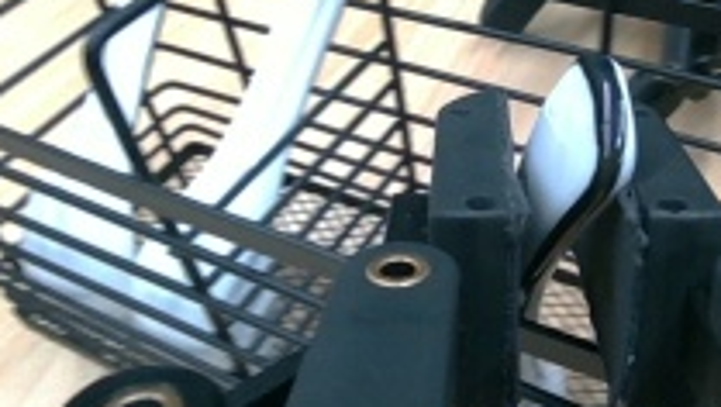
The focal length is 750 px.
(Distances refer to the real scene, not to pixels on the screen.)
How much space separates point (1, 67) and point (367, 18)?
0.183m

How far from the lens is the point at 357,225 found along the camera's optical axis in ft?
0.919

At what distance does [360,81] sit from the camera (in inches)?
14.51

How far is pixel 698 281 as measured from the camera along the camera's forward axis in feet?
0.257

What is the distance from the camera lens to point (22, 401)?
260 millimetres

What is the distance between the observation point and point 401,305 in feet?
0.233

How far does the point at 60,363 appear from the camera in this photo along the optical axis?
0.268 m

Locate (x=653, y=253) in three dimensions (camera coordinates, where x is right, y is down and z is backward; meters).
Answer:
(0.032, 0.006, -0.078)

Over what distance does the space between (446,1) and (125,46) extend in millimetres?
224

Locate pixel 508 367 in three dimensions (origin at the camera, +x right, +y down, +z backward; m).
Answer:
(0.017, 0.019, -0.087)

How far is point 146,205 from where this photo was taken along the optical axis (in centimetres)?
12.8

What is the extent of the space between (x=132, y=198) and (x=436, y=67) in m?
0.255

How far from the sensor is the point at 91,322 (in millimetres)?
217

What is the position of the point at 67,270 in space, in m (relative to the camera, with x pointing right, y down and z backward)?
(-0.074, 0.017, -0.209)

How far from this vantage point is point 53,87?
38.2 cm

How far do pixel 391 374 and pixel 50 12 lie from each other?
425mm

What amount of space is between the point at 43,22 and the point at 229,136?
0.962 feet
